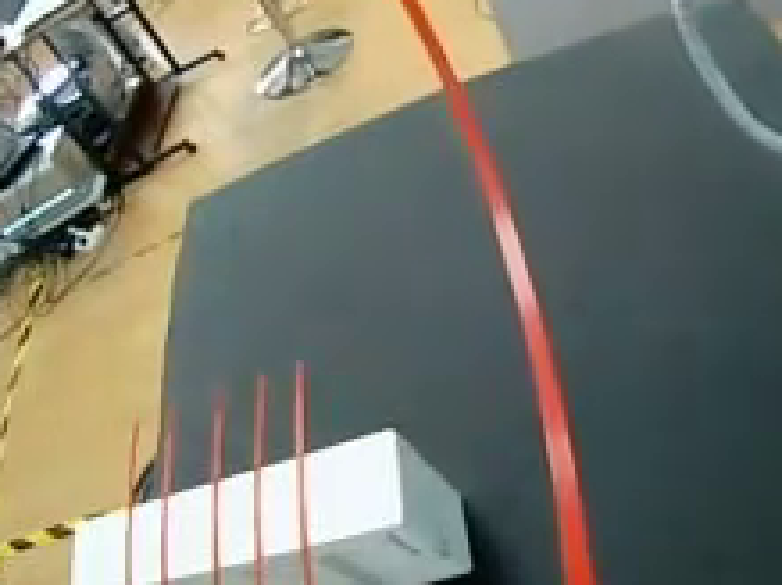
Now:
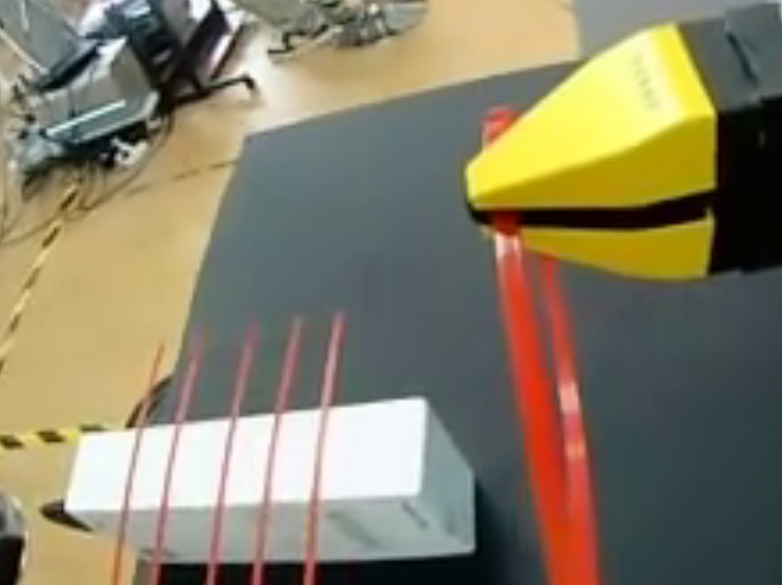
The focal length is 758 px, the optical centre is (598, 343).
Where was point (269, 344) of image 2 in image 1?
[238, 403]
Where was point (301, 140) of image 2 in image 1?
[247, 194]
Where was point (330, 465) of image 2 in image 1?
[314, 510]
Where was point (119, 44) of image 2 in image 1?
[57, 133]
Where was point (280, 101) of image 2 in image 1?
[223, 160]
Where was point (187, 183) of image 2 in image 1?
[147, 258]
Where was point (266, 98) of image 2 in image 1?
[208, 160]
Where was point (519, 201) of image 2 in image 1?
moved
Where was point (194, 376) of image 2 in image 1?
[173, 447]
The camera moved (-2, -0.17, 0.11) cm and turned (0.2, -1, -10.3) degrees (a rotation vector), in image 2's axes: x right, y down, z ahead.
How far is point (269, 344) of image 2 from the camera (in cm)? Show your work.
Same point in image 1: (238, 403)
Lens distortion: too large to triangulate
Depth ≈ 62.1 cm
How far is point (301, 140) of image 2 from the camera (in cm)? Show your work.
Same point in image 1: (247, 194)
Lens distortion: too large to triangulate
Depth ≈ 78.4 cm
